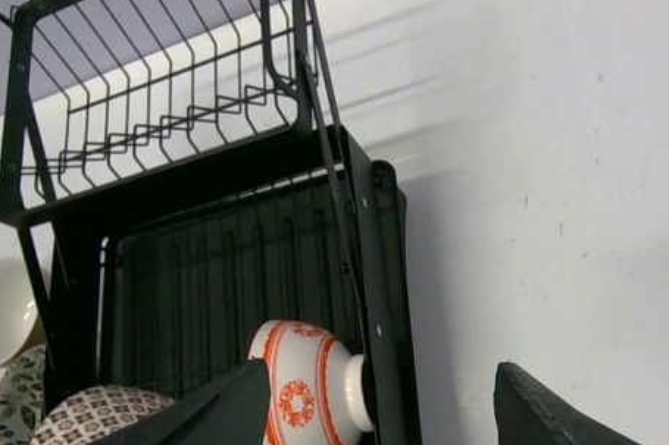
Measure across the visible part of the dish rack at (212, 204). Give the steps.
True size ≈ 30.2 cm
Edge pixels: (46, 392), (404, 262)
Size in the image = √((404 − 46)² + (392 − 262)²) = 381 px
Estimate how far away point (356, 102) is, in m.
0.548
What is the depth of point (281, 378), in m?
0.337
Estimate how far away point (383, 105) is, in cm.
53.6
